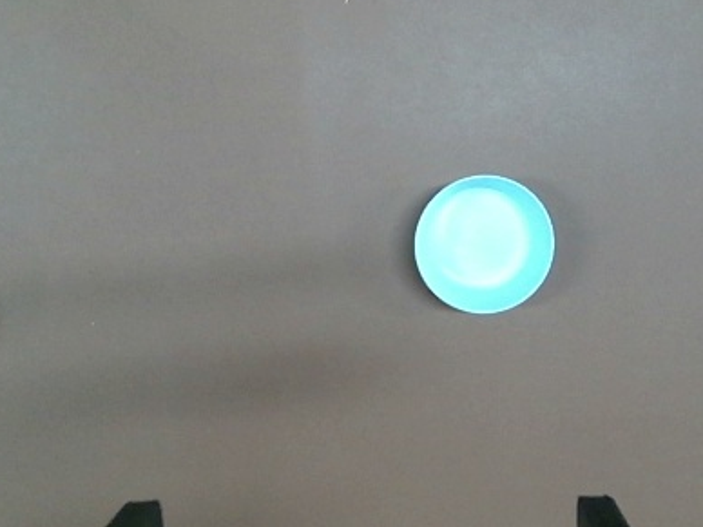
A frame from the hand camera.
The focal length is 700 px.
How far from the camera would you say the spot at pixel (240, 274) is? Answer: Approx. 659 millimeters.
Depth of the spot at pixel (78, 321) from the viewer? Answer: Approx. 679 millimeters.
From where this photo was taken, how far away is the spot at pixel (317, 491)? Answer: Approx. 687 millimeters.
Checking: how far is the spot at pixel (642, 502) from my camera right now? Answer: Approx. 662 millimeters.
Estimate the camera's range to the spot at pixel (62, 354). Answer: Approx. 685 millimeters.
